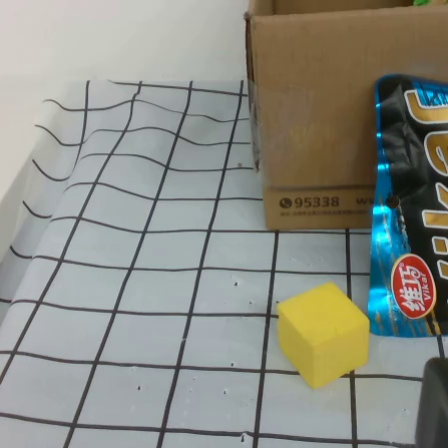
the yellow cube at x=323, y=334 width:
5.3 cm
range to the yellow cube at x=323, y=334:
32.3 cm
